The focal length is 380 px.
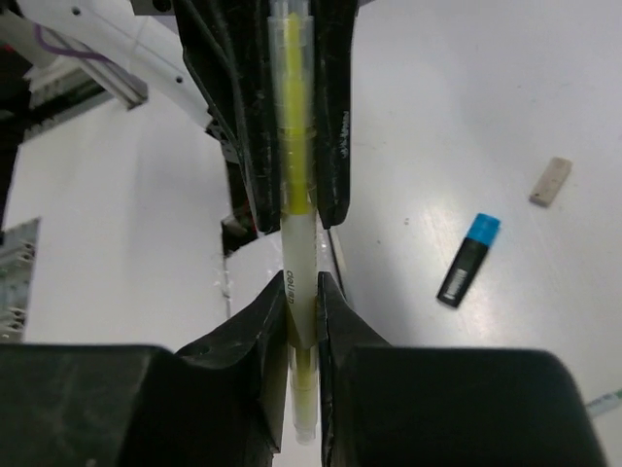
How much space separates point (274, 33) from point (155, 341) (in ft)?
1.655

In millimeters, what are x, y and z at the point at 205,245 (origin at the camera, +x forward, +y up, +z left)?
(534, -21, 160)

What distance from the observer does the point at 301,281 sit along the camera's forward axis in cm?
11.0

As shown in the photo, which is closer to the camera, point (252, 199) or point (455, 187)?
point (252, 199)

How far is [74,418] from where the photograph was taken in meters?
0.030

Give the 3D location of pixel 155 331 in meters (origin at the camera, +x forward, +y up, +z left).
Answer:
(0.508, -0.134, 0.219)

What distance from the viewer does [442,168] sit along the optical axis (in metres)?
0.459

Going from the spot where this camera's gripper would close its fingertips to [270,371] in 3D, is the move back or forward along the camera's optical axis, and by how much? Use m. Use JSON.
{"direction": "back", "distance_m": 0.058}

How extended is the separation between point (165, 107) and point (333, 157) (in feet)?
2.233

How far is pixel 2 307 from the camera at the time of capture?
24.39 inches

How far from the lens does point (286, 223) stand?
0.102 metres

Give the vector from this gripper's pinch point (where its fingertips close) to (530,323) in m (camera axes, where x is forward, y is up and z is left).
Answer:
(0.218, -0.071, -0.210)

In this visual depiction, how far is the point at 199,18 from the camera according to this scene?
11.8 centimetres

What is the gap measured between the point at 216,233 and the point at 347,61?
18.69 inches

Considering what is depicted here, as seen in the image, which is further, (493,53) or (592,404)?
(493,53)

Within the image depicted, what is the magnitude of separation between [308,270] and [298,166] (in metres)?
0.032

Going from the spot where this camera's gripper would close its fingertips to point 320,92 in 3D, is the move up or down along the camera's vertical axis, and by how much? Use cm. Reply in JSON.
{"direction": "up", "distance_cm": 5.1}

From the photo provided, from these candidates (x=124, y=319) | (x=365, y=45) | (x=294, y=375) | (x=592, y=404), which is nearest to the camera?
(x=294, y=375)

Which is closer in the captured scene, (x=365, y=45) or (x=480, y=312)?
(x=480, y=312)

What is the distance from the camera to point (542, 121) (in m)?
0.440

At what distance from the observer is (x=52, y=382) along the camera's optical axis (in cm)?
3.2

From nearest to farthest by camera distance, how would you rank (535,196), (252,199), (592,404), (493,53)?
(252,199) → (592,404) → (535,196) → (493,53)

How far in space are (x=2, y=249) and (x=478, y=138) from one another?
31.68 inches

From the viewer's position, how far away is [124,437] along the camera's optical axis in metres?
0.033

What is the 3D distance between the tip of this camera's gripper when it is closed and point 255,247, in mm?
358

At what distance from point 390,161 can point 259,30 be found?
42.1 centimetres

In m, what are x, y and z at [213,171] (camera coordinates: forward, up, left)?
(0.581, 0.090, 0.162)
